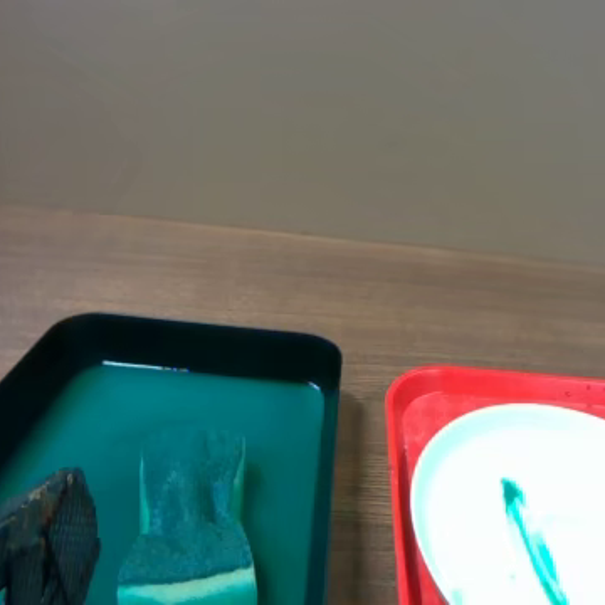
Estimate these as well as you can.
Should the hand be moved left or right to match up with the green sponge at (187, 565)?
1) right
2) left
2)
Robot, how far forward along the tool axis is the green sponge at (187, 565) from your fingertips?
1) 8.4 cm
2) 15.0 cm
1)
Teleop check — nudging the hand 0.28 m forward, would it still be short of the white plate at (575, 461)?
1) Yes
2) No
2)
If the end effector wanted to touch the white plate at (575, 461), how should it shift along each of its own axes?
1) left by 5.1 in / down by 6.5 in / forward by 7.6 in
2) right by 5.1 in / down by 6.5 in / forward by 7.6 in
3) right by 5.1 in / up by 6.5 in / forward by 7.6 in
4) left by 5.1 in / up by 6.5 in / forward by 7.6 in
2)
